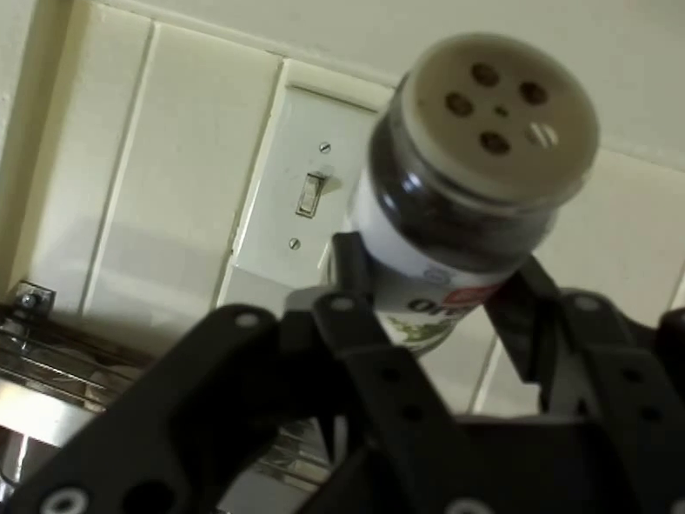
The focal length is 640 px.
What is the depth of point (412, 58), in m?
0.333
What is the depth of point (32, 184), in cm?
37.9
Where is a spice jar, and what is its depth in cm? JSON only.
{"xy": [464, 214], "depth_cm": 12.0}
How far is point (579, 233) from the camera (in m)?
0.342
